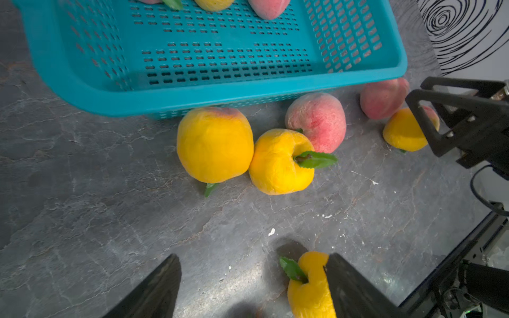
<question>If I tell the robot to shift its gripper leftward in the camera frame, will that help it reach the pink peach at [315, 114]?</question>
<answer>no</answer>
<question>If a spotlight crossed the photo starting at the right edge, would it light the turquoise basket at [128, 57] after or before lighting the centre?</question>
<answer>after</answer>
